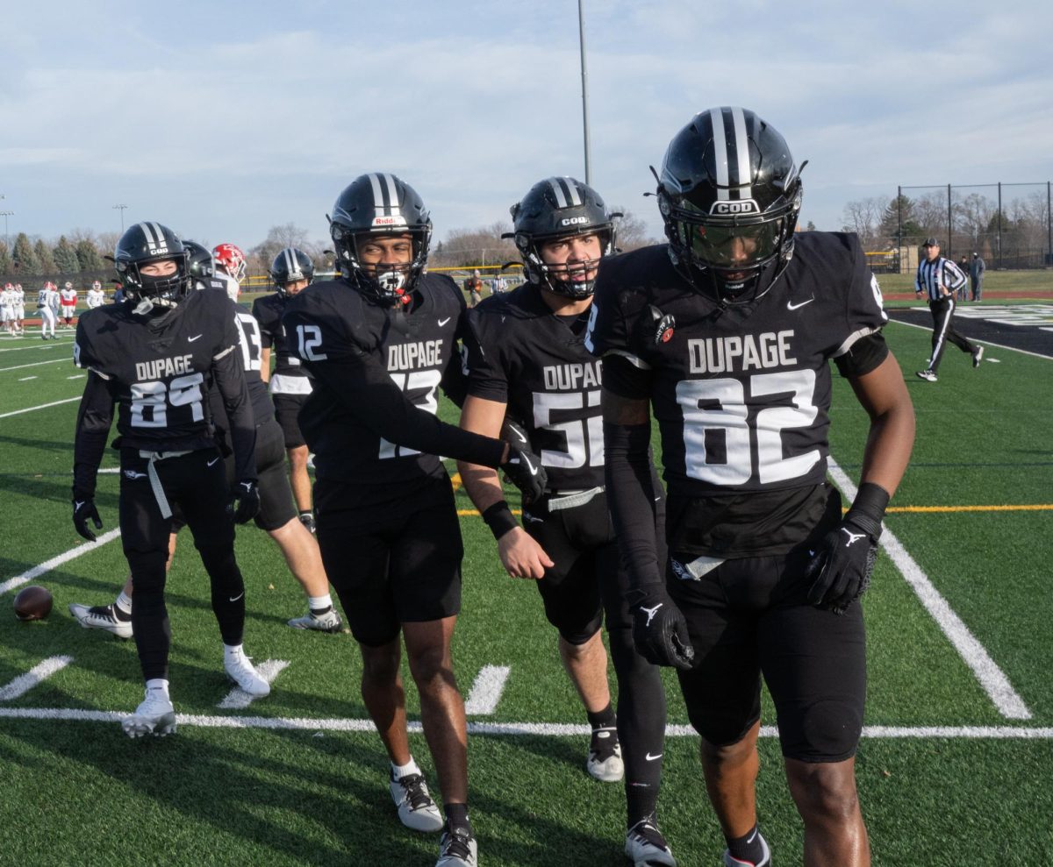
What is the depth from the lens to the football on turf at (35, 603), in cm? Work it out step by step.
Edge pixels: (13, 603), (53, 603)
Real size parallel to the image plane: about 20.8 cm
Apparent size = 53 - 13 = 40 px
Focal length: about 1020 px
Distance from the camera = focal length * real size / apparent size = 1020 * 20.8 / 40 = 530.4 cm
